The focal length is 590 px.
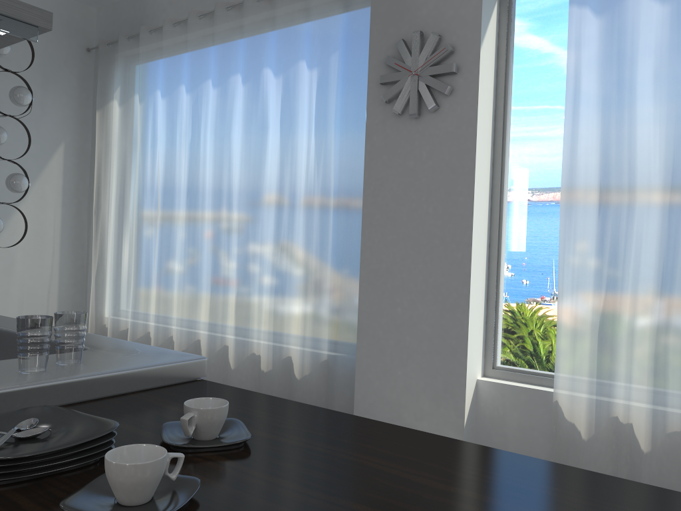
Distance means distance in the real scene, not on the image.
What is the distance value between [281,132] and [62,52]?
2.78 metres

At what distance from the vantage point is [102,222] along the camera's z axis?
18.2 ft

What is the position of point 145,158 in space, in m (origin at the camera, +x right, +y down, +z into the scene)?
(-1.71, -0.85, 5.17)

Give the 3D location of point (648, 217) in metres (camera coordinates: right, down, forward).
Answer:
(1.49, -0.19, 2.86)

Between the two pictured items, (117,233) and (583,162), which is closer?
(583,162)

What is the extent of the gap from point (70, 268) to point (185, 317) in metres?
1.65

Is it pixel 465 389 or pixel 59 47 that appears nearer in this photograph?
pixel 465 389

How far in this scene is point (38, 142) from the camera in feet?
17.7

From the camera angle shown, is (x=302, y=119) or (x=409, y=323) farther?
(x=302, y=119)

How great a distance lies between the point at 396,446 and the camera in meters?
1.05

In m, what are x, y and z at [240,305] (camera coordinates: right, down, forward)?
(-0.75, 0.37, 4.41)

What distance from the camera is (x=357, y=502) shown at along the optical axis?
808 millimetres

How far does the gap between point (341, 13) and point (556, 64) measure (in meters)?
1.50

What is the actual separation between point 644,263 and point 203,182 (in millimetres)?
3276

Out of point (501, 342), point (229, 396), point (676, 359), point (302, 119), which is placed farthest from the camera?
point (302, 119)

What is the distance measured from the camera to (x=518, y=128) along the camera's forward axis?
3.44m

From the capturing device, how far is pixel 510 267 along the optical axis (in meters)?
3.45

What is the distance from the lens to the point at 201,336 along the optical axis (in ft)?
15.5

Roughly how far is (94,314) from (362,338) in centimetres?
307

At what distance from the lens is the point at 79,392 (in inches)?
49.4

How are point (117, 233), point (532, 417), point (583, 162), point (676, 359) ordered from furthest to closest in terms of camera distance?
point (117, 233)
point (532, 417)
point (583, 162)
point (676, 359)

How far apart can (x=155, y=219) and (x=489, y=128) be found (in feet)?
9.88

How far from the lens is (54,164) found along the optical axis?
5530mm
